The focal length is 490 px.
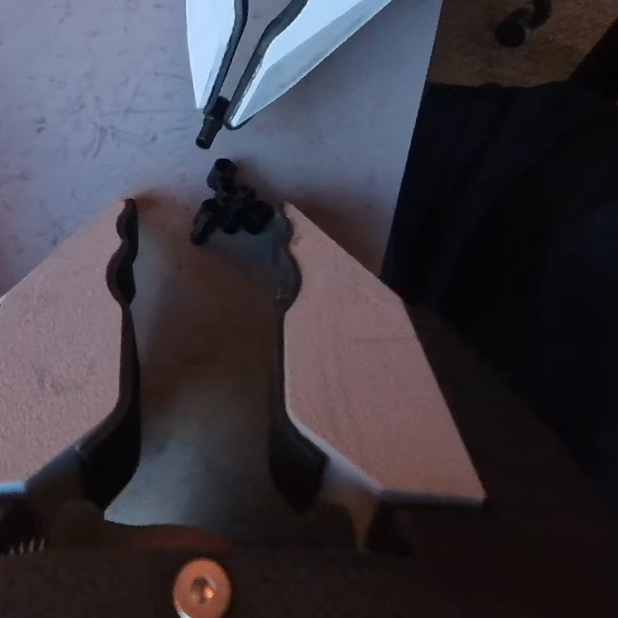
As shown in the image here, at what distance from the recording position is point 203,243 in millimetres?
147

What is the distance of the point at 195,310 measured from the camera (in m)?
0.146

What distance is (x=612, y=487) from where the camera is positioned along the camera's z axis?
0.530 ft

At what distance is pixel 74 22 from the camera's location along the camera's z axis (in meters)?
0.145

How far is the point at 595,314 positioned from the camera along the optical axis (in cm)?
17.7

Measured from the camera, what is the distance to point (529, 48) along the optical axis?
103.4cm

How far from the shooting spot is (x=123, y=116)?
0.479 ft

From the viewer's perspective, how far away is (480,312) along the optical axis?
211 mm
